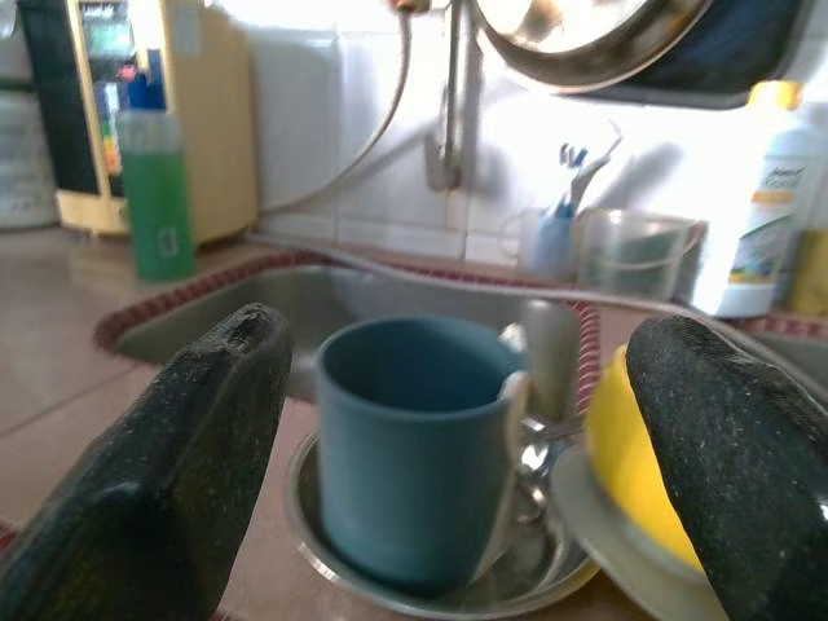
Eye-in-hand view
- nearest pick (the grey plate near column 541, row 568, the cup near column 390, row 462): The cup.
- true width of the cup near column 390, row 462: 70 millimeters.
- true length of the cup near column 390, row 462: 111 millimeters.
